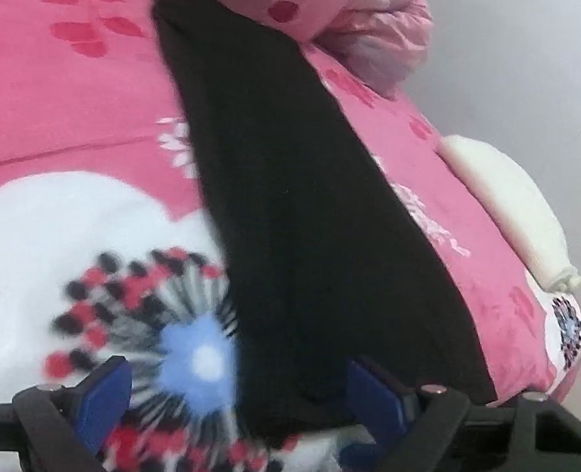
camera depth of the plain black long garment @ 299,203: 0.323 m
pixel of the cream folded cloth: 512,203
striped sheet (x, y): not in frame
